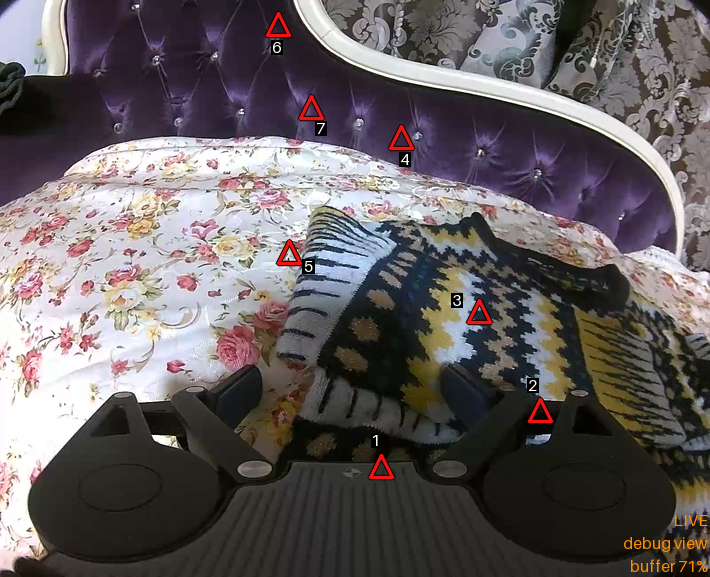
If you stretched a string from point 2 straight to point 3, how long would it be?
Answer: ~0.09m
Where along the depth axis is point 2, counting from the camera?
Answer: ~0.08m
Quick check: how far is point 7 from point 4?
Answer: ~0.14m
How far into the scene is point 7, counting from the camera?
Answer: ~0.43m
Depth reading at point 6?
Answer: ~0.37m
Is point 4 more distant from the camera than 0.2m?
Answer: yes
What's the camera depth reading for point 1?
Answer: ~0.06m
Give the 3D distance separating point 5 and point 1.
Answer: ~0.17m
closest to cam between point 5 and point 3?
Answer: point 3
